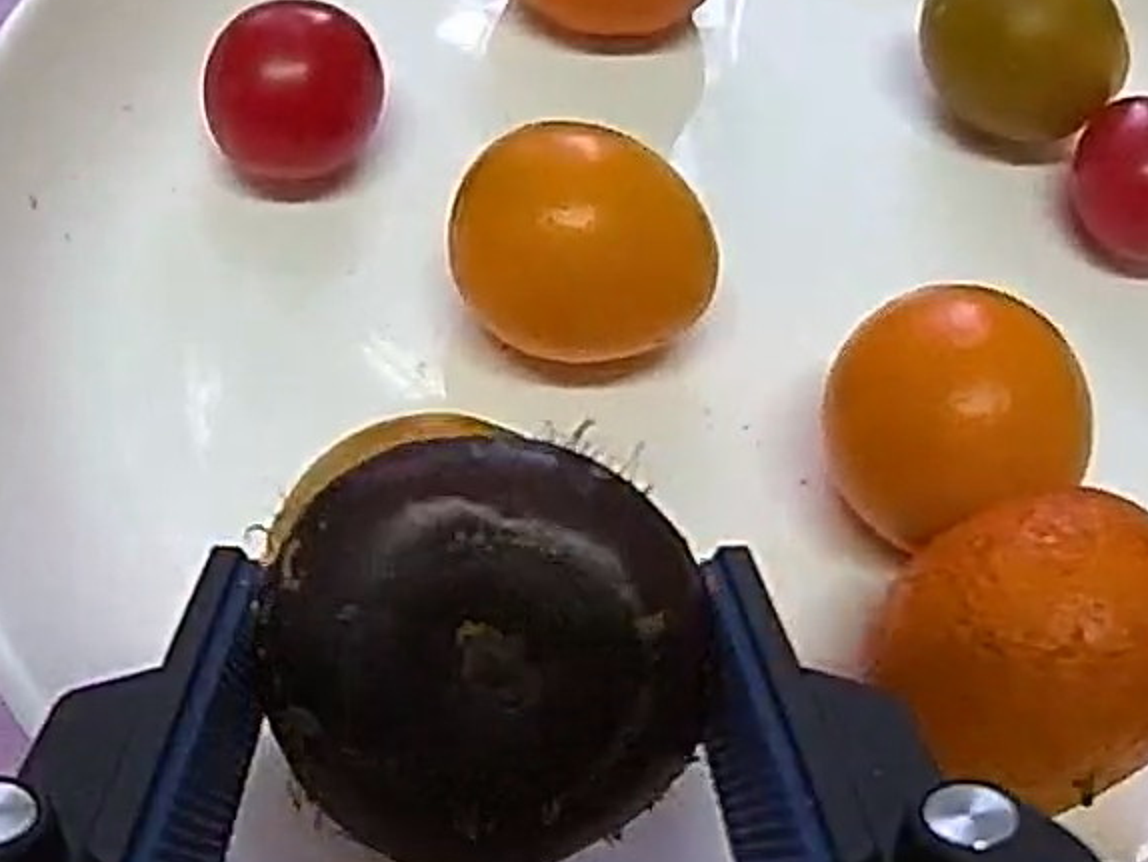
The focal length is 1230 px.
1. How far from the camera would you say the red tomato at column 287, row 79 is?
Approx. 19.3 cm
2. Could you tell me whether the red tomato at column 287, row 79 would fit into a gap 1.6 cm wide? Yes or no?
No
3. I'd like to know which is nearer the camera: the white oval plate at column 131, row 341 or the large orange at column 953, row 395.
The large orange
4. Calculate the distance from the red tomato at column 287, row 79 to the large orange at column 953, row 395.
Approx. 11.2 cm
